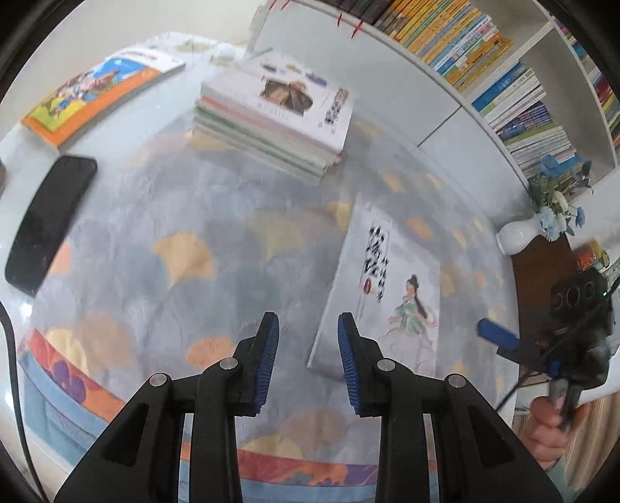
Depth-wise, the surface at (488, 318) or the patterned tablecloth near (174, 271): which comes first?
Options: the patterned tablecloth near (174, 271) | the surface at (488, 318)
the patterned tablecloth near (174, 271)
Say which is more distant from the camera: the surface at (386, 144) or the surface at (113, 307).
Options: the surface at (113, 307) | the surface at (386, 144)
the surface at (386, 144)
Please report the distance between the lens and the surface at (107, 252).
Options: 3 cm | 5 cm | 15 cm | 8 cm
15 cm
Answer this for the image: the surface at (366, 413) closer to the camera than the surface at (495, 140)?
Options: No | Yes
Yes
